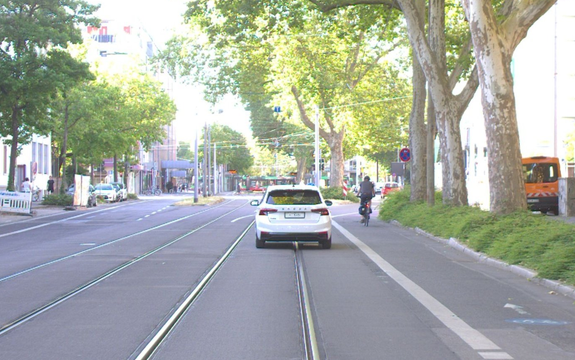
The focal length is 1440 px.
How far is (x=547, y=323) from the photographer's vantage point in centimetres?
1598

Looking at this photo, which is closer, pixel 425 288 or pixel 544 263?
pixel 425 288

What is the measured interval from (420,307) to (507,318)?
134 centimetres

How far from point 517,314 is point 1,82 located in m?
52.7

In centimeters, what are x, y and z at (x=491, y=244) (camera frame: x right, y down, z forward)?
(428, 135, 3002)

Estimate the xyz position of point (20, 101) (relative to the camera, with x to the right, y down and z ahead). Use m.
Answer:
(-12.59, -3.67, 68.06)

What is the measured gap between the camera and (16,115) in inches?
2796

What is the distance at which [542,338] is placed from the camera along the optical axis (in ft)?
46.8

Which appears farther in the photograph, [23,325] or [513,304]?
[513,304]

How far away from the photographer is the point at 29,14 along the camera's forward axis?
70.4 metres

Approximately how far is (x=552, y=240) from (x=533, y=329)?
9.80m

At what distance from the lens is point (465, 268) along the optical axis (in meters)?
26.4

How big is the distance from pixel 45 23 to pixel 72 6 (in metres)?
1.57

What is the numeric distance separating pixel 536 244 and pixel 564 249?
7.11 feet

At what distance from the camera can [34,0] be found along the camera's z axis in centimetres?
6771

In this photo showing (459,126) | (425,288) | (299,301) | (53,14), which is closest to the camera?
(299,301)

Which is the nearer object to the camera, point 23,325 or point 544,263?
point 23,325

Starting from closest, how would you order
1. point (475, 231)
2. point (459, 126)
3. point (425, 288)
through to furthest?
1. point (425, 288)
2. point (475, 231)
3. point (459, 126)

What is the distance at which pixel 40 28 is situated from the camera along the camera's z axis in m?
67.6

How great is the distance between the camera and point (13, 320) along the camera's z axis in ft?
51.1

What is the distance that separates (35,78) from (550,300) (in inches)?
2009

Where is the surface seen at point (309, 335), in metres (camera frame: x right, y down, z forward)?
(0.21, 1.52, 14.10)

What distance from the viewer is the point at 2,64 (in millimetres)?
67136
